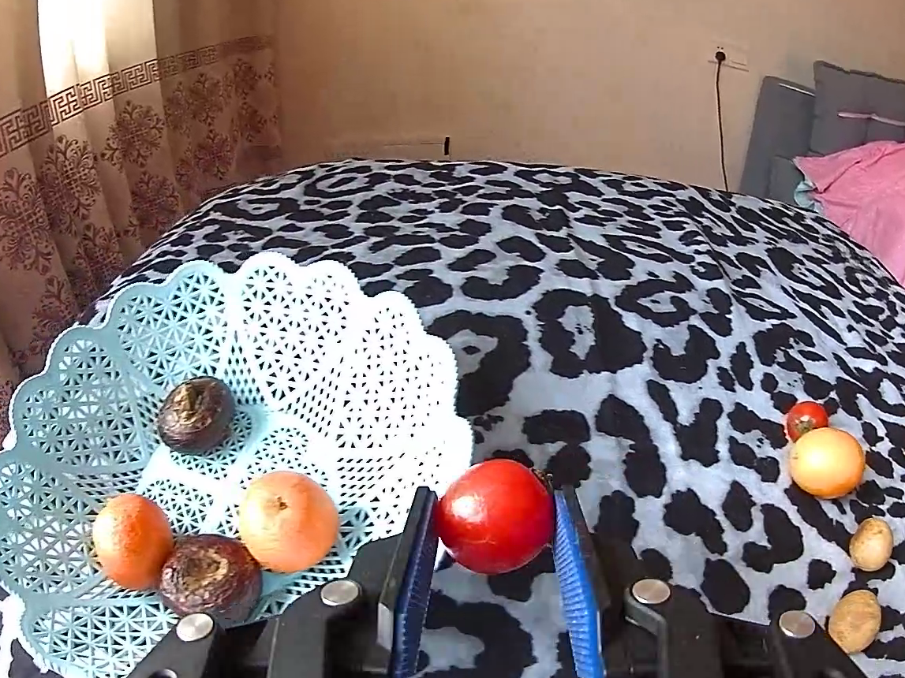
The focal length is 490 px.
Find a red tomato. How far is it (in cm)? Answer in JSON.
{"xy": [494, 519], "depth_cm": 10.8}
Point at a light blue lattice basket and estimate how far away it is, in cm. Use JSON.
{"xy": [340, 385], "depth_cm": 22.9}
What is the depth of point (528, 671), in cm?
15.6
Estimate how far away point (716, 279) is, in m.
0.343
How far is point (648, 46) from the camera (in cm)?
127.0
